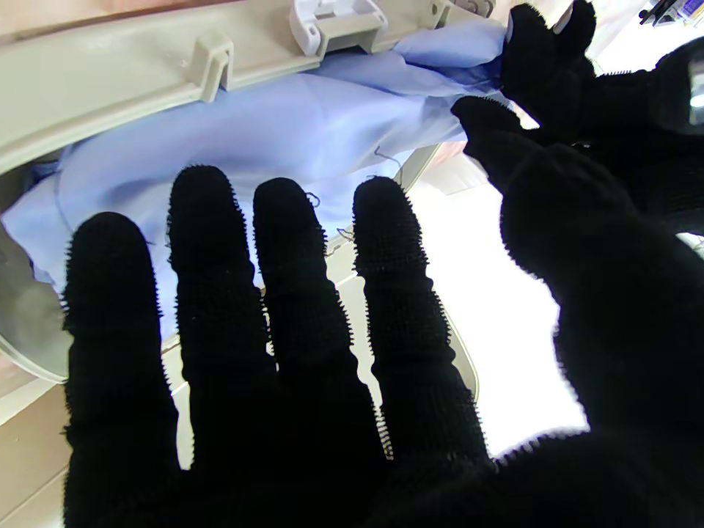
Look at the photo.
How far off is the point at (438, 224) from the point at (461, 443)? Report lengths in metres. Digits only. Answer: 0.552
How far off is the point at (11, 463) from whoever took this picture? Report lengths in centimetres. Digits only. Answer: 28.9
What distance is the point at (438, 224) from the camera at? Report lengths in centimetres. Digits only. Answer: 62.2
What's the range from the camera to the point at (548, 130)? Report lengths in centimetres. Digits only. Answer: 17.3
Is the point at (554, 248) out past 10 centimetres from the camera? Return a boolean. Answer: False
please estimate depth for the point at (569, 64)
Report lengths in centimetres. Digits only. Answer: 17.1
